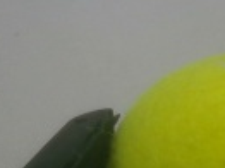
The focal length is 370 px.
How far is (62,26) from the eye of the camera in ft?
0.656

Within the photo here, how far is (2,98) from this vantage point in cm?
17.6

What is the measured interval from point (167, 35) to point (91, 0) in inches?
1.89

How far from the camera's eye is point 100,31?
194 millimetres

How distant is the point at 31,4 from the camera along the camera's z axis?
0.213m

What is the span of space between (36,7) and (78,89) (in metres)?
0.061

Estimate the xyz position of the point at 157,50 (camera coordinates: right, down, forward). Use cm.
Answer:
(2.2, -1.6, 18.1)

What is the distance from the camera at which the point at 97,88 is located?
17.2cm

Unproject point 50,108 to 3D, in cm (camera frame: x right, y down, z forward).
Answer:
(-2.5, 1.1, 16.9)

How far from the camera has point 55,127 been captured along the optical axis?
162 millimetres

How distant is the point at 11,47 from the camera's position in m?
0.195

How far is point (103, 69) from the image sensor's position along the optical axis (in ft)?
0.587

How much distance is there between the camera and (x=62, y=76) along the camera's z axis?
0.589 ft

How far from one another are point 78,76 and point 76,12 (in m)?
0.043

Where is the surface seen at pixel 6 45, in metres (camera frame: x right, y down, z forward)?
(-0.049, -0.018, 0.196)

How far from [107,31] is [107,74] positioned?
0.091 ft
